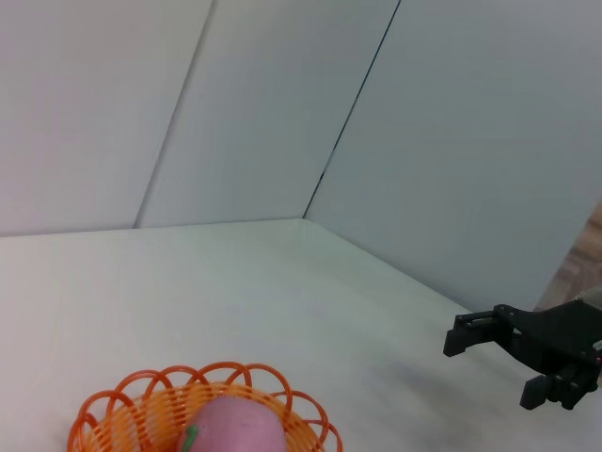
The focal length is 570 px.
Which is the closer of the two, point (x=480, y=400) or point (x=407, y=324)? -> Point (x=480, y=400).
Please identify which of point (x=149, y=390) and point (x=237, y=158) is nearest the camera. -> Point (x=149, y=390).
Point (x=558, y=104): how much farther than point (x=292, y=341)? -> 9.0 in.
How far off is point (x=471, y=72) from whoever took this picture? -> 31.8 in.
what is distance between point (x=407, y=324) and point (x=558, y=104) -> 14.0 in.
